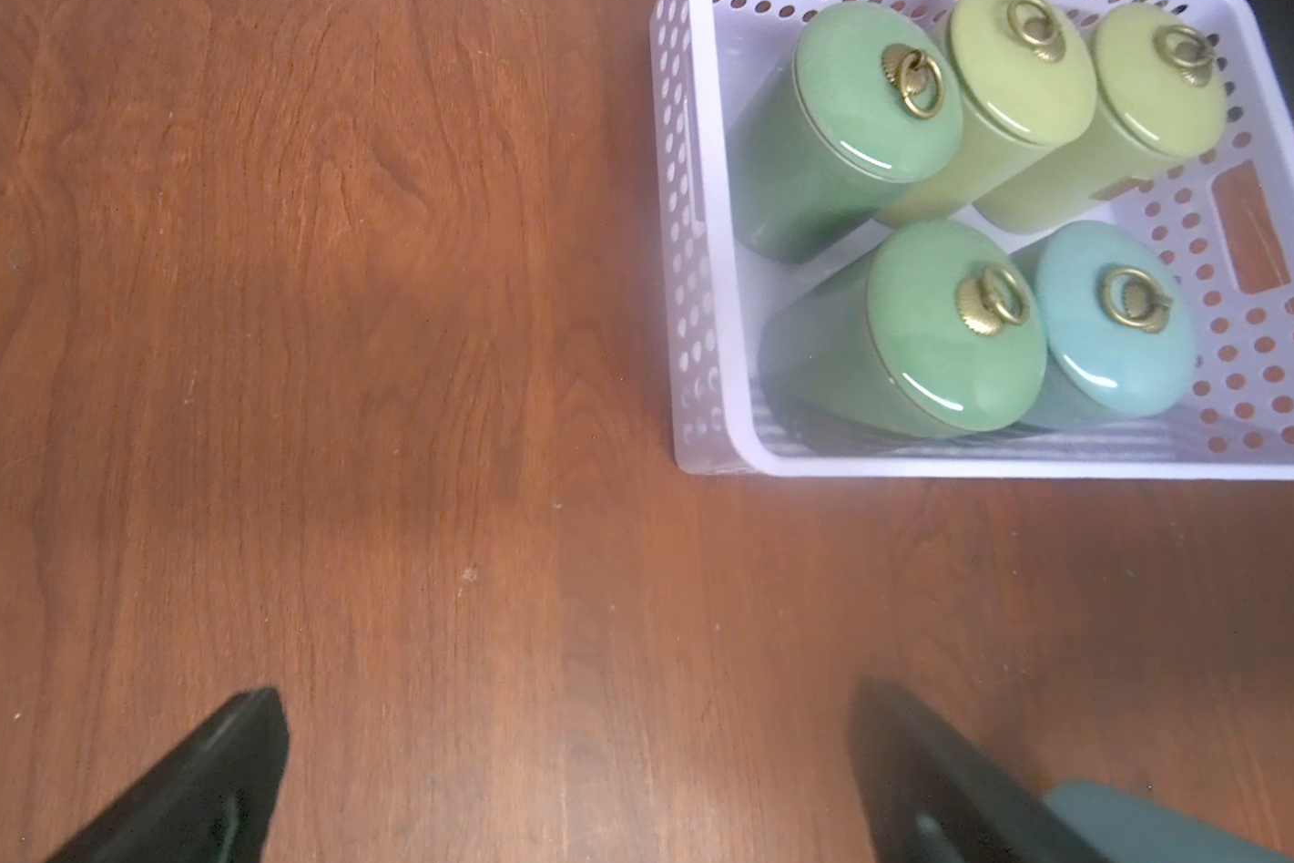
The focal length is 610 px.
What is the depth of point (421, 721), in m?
0.23
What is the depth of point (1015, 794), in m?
0.07
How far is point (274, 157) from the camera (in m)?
0.28
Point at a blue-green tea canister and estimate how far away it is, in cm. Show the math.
Location: (1116, 318)
Opposite edges: (1103, 223), (1108, 421)
Apparent size = √((1108 - 1103)² + (421 - 223)²) = 198 px
Actual size ≈ 7.8 cm
Depth = focal length · actual size / apparent size = 610 · 7.8 / 198 = 24.0 cm
